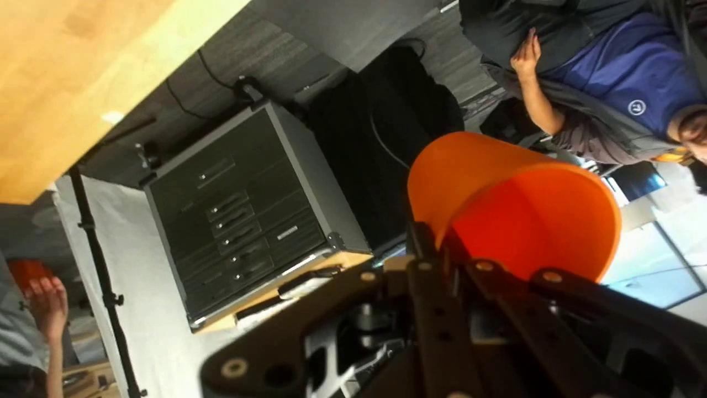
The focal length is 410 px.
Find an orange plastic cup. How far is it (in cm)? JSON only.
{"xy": [528, 209], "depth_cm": 20.7}
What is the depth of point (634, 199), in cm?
403.5
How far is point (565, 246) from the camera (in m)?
0.189
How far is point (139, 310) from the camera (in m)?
1.741
